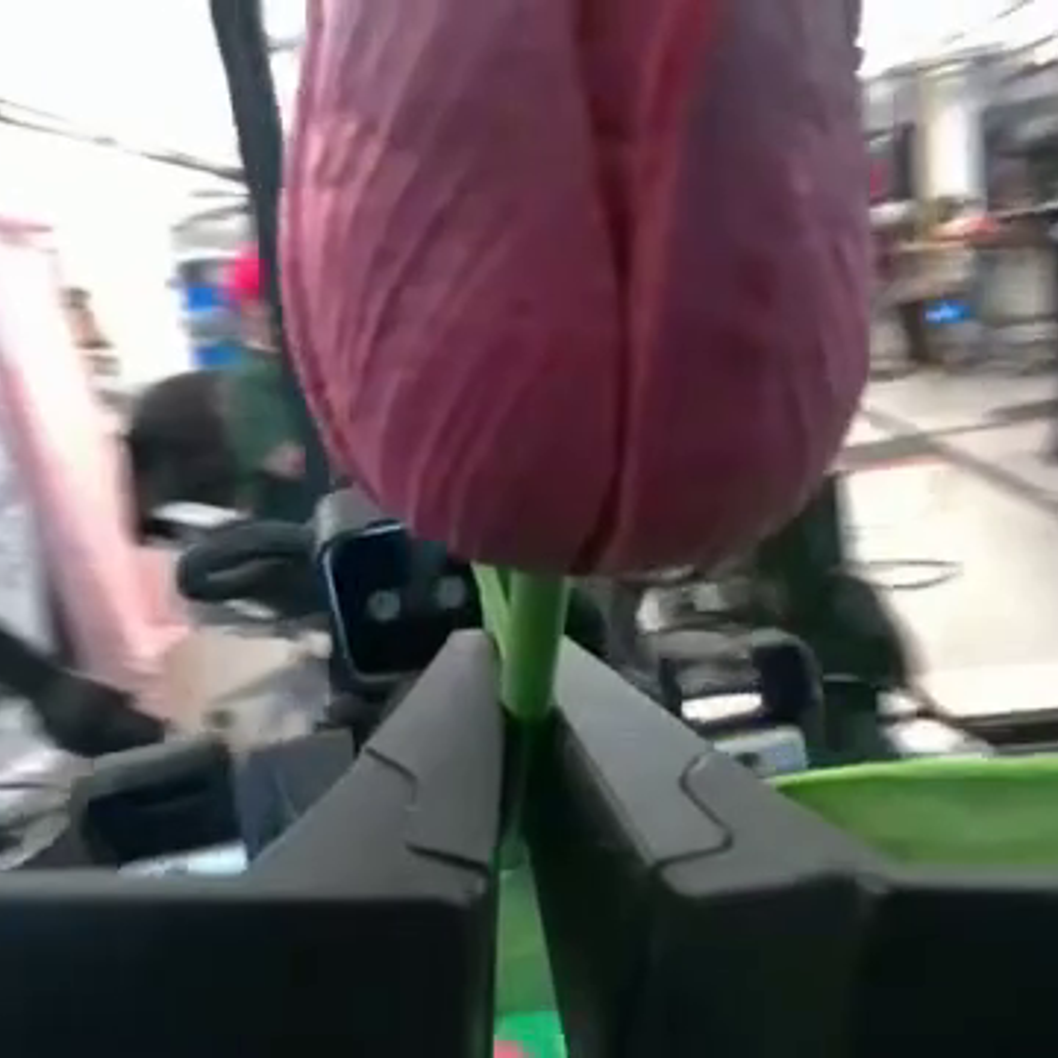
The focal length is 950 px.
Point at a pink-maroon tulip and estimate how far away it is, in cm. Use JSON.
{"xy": [580, 201], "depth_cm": 7.2}
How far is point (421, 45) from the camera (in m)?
0.07
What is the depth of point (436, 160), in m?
0.07
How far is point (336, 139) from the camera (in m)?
0.08
